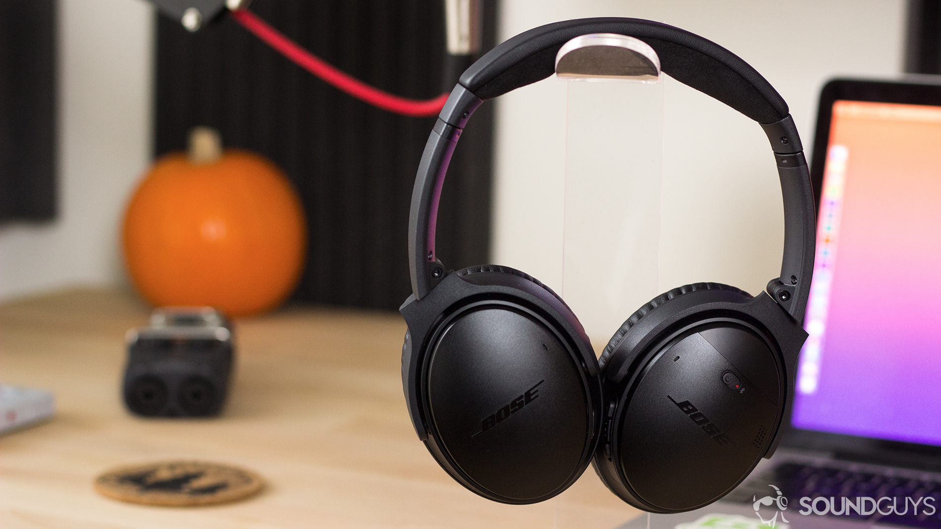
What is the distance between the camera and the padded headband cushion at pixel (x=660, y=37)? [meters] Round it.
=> Around 0.56 m
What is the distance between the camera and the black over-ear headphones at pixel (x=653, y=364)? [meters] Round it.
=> Around 0.57 m
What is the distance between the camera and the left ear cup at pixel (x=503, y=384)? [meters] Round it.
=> Around 0.56 m
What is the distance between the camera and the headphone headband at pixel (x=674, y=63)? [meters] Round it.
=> Around 0.57 m
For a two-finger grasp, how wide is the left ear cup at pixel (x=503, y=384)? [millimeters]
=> Around 72 mm
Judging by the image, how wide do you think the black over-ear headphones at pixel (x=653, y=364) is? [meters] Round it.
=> Around 0.15 m
